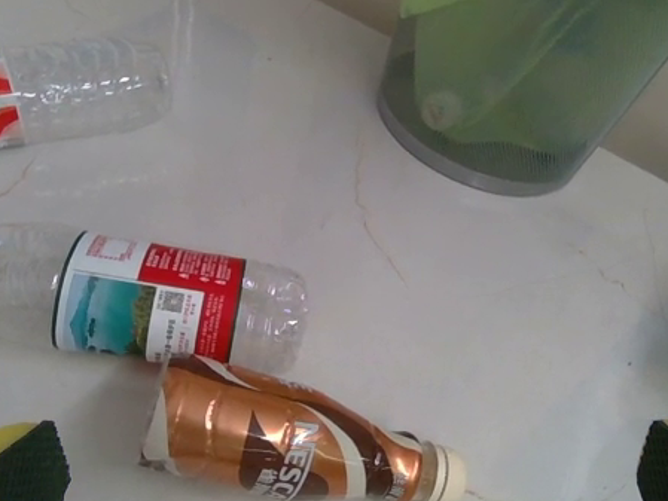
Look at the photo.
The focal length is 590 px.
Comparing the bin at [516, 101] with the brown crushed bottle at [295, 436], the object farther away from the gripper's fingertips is the bin.
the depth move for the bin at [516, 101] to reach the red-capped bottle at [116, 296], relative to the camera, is closer
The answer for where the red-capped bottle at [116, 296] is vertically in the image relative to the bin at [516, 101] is down.
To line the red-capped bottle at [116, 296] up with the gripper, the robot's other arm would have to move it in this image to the right.
